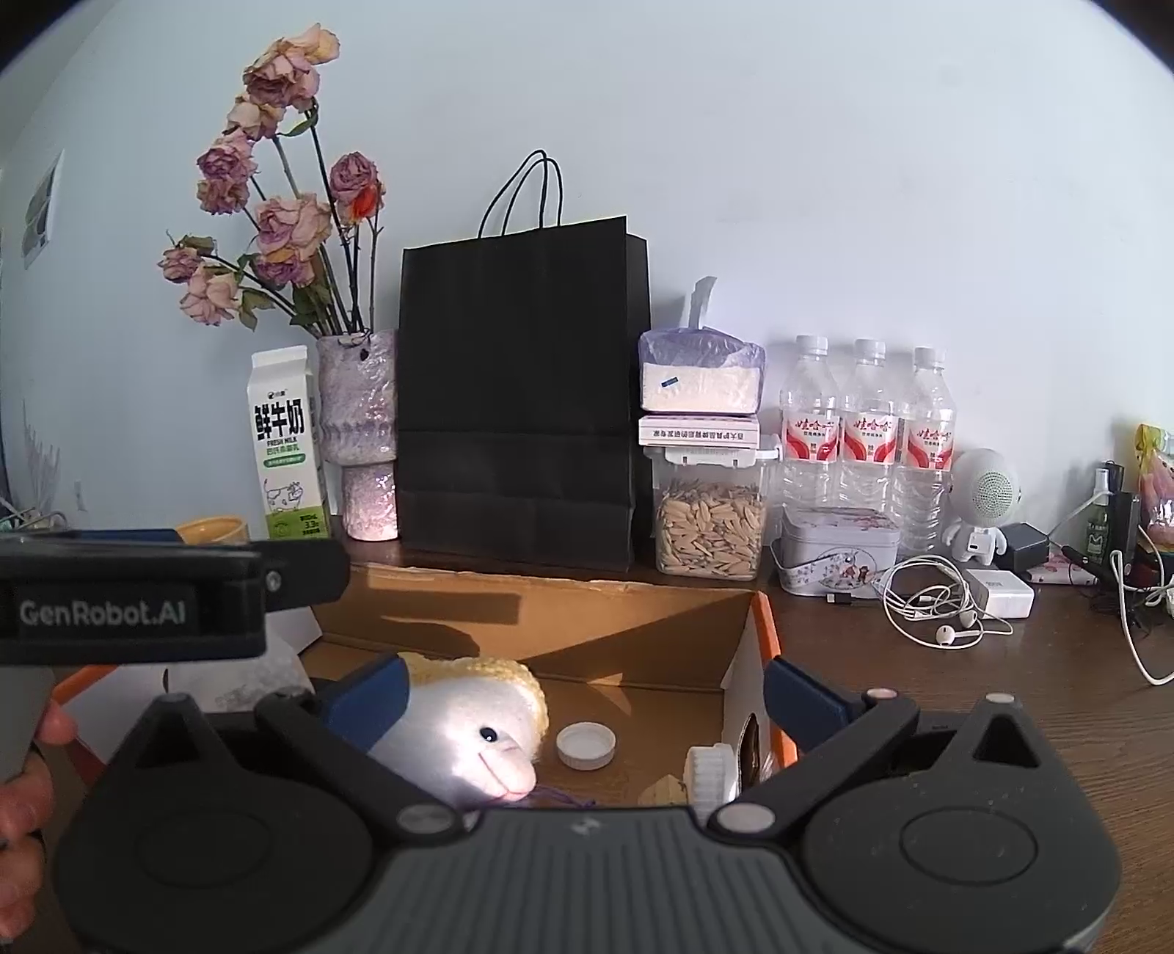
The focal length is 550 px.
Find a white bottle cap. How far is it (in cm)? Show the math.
Position in the image: (585, 746)
Edges: (556, 746), (615, 746)
Size in the image = 615 - 556 = 59 px
Real size ≈ 3.0 cm
Depth = focal length × real size / size in the image = 550 × 3.0 / 59 = 28.0 cm
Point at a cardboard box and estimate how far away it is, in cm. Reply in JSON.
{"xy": [658, 664], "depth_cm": 32.1}
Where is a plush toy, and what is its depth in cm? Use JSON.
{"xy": [454, 726], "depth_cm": 17.3}
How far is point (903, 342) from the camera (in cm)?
47.3
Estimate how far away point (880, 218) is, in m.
0.440
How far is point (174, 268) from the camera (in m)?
0.488
